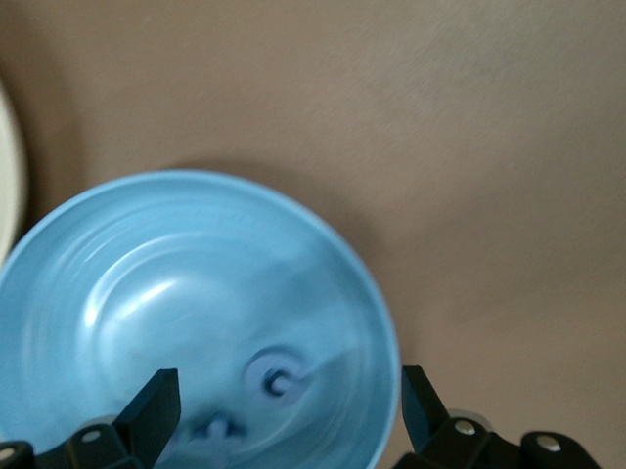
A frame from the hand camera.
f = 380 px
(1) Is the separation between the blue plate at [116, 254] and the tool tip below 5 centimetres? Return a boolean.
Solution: False
